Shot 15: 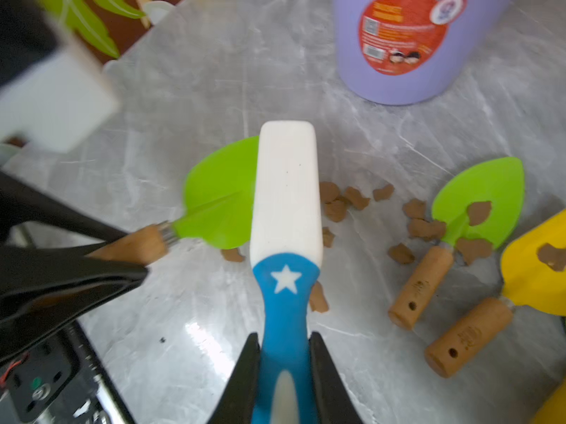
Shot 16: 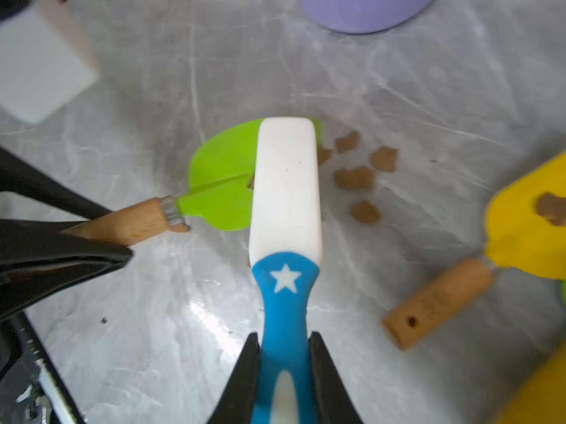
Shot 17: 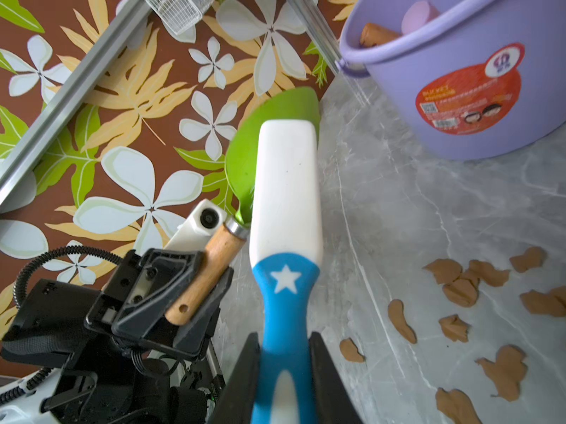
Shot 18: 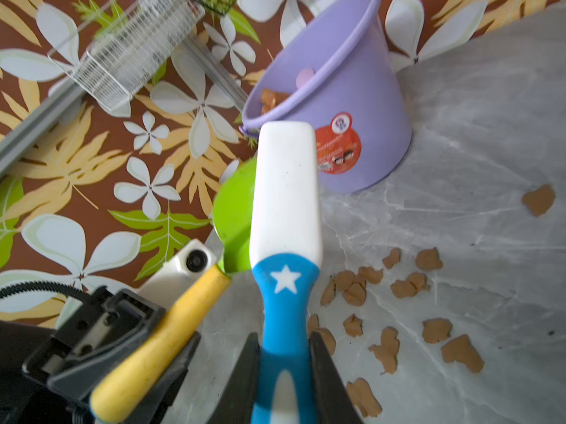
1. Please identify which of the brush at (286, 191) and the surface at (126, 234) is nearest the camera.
The brush at (286, 191).
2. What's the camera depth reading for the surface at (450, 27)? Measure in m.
It's 0.407 meters away.
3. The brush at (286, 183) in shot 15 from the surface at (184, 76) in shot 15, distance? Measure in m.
Estimated: 0.366 meters.
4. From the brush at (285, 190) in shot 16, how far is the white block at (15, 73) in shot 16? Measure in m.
0.096 meters
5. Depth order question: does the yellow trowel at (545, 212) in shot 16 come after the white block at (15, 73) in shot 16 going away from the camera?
yes
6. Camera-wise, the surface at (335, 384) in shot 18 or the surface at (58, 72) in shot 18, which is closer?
The surface at (335, 384) in shot 18, it seems.
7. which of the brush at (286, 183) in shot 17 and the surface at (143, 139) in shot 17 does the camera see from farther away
The farther one is the surface at (143, 139) in shot 17.
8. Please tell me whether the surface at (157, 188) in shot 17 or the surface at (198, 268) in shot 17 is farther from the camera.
I think the surface at (157, 188) in shot 17.
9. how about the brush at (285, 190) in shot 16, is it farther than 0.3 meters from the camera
no
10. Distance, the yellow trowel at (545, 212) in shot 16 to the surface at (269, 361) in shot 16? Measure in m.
They're about 0.226 meters apart.
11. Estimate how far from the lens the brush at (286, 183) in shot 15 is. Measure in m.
0.124 meters or so.
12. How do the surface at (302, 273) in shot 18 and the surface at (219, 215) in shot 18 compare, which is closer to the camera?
The surface at (302, 273) in shot 18 is nearer the lens.
